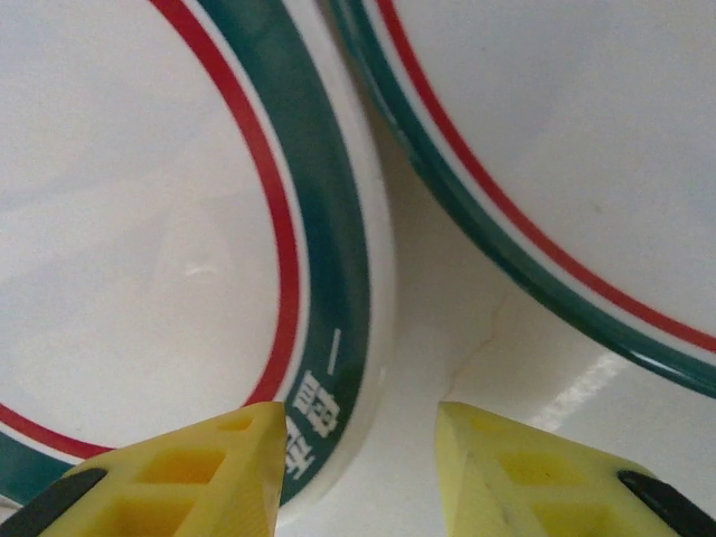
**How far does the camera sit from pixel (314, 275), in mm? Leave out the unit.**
89

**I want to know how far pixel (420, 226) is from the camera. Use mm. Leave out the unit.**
84

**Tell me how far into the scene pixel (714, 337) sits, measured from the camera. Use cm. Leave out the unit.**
7.0

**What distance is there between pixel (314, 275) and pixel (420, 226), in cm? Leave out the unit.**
2.3

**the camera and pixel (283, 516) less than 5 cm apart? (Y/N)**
N.

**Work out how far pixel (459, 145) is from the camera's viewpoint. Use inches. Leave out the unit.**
2.6

